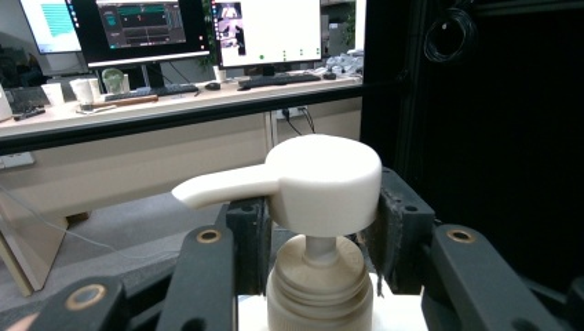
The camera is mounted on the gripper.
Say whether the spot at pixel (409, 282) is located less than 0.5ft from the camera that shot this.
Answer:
Yes
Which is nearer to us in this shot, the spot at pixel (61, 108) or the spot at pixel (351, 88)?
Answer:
The spot at pixel (351, 88)
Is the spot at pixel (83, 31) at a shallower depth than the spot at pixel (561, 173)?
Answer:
No
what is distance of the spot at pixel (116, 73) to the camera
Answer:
4.9ft
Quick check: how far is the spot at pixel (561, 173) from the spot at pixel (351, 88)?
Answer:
2.3ft
